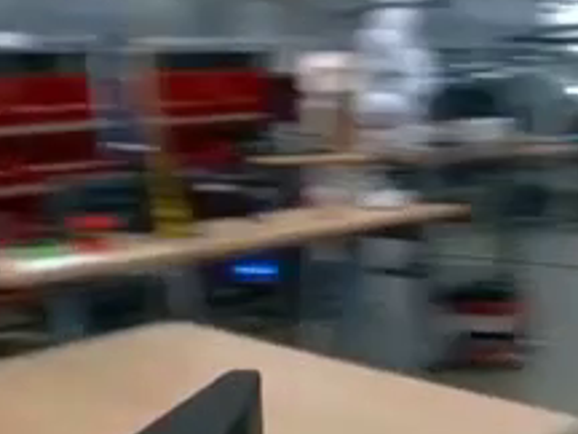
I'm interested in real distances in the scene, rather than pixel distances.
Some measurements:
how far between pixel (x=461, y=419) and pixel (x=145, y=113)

14.9 feet

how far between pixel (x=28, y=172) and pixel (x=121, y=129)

1.8 feet

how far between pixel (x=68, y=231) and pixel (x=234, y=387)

9.6 feet

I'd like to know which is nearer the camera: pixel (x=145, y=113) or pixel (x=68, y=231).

pixel (x=68, y=231)

